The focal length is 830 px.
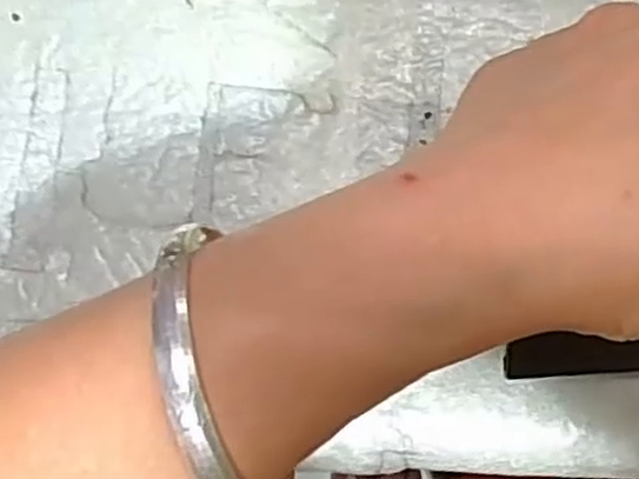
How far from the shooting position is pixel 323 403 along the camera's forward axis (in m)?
0.142

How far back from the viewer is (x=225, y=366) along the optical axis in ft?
0.448

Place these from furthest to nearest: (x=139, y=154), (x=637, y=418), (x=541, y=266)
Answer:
1. (x=139, y=154)
2. (x=637, y=418)
3. (x=541, y=266)

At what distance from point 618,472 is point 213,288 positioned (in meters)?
0.149

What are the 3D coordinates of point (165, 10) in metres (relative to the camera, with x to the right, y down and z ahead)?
(-0.044, -0.068, 0.255)

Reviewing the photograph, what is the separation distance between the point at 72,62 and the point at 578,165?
0.565ft

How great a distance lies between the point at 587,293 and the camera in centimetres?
14.3

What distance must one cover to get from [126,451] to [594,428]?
0.479ft

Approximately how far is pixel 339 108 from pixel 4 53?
10.1 cm

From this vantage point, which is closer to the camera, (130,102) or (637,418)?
(637,418)

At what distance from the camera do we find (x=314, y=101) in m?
0.250

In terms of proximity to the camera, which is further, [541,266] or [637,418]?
[637,418]

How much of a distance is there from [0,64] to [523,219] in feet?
0.609

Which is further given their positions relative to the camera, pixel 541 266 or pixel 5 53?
pixel 5 53

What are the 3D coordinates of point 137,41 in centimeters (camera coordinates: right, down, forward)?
(-5.2, -5.9, 25.7)

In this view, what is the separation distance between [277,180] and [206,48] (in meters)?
0.045

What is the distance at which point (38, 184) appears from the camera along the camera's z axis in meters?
0.262

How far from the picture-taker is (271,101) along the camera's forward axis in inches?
9.90

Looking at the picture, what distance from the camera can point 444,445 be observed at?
238 millimetres

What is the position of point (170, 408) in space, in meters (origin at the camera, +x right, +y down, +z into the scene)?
(-0.022, 0.026, 0.136)

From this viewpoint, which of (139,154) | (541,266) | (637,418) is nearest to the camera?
(541,266)

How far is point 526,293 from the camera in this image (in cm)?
14.1

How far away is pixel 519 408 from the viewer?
233mm
